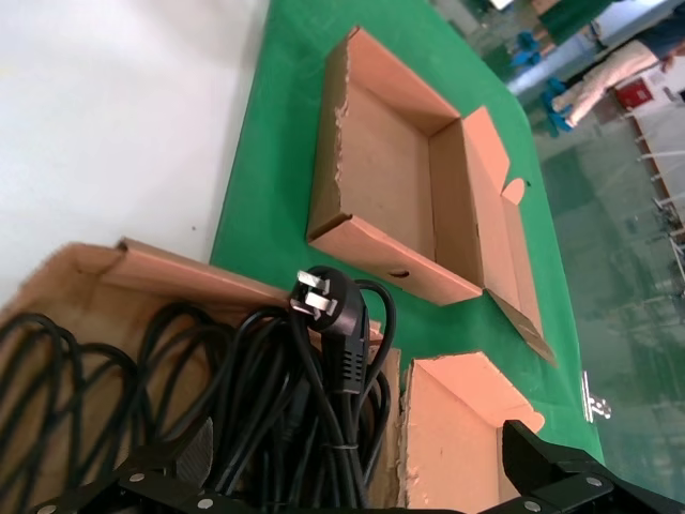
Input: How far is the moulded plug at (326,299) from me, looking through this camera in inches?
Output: 9.3
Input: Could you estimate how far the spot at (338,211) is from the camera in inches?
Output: 12.3
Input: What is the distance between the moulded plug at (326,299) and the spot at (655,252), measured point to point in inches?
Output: 200.8
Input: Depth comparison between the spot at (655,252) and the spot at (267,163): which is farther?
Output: spot at (655,252)
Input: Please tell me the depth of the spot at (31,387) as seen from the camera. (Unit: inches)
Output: 7.6
